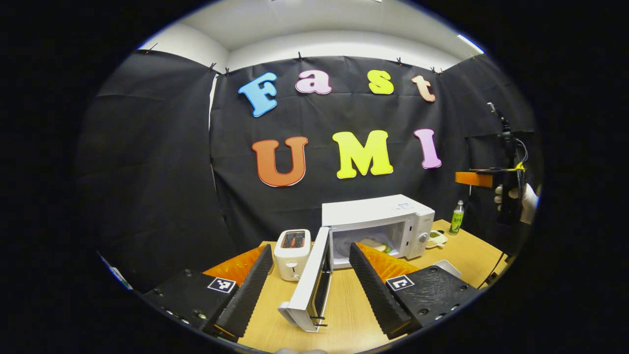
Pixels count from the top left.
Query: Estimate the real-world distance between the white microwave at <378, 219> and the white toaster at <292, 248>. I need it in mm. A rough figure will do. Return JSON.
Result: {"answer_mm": 292}
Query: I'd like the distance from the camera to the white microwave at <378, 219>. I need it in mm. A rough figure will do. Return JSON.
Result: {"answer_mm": 442}
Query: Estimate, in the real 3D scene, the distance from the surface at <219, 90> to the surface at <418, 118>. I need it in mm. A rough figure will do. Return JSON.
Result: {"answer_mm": 1380}
